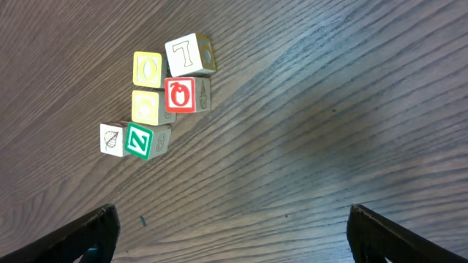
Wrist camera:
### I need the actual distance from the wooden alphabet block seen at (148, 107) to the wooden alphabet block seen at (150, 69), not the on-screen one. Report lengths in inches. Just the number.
1.3

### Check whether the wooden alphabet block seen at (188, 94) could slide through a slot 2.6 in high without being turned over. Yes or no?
Yes

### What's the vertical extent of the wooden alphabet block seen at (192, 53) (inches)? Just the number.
1.2

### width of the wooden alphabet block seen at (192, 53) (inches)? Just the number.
1.6

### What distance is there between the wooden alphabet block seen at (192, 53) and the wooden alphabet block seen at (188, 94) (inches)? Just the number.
1.3

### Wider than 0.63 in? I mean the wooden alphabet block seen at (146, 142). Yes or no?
Yes

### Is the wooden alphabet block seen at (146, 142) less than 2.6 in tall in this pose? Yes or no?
Yes

